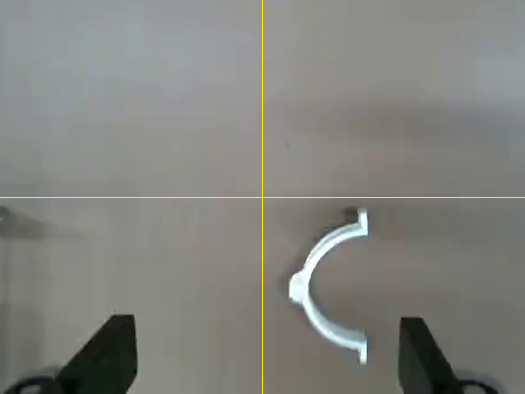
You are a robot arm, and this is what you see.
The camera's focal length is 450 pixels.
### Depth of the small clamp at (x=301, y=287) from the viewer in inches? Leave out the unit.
16.8

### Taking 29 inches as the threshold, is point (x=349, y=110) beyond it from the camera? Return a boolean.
false

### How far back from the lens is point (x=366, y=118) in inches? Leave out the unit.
15.4

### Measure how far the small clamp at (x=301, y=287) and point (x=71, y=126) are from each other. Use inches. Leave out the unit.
10.0

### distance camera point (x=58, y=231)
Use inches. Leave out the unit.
17.1

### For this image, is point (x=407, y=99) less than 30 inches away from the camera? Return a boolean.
true

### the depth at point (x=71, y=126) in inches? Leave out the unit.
16.2

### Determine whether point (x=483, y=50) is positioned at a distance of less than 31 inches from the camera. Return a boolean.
true

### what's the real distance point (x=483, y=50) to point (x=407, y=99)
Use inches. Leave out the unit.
3.0

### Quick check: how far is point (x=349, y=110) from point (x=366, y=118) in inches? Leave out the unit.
0.7

